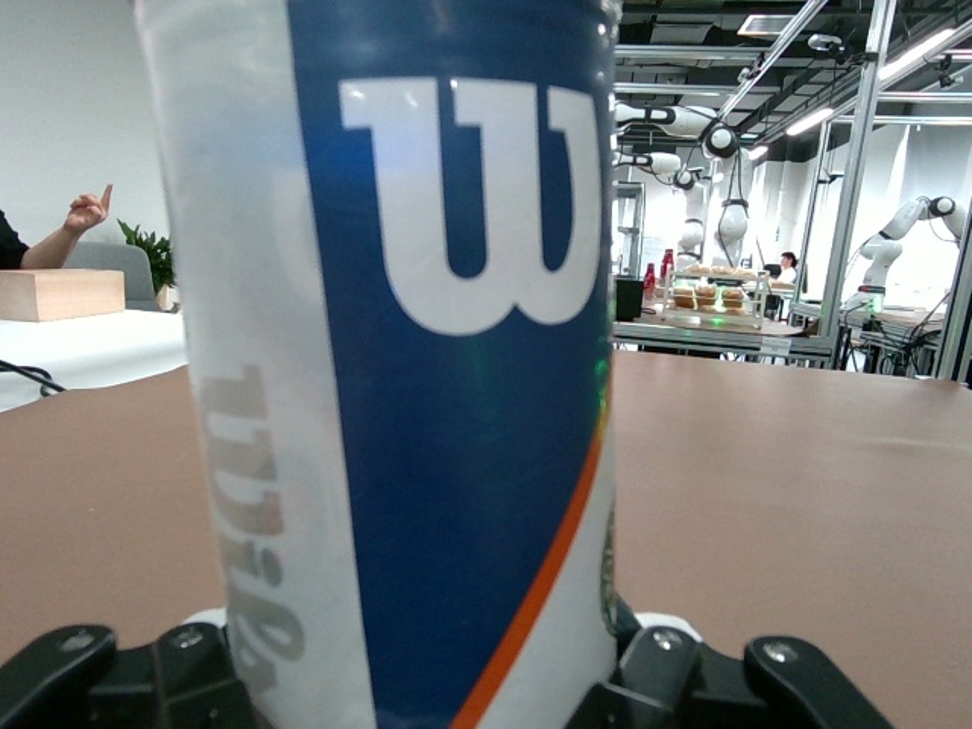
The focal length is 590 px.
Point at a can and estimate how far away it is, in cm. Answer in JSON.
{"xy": [386, 170], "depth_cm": 6.8}
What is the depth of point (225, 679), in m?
0.091
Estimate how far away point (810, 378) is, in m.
1.016
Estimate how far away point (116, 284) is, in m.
1.358
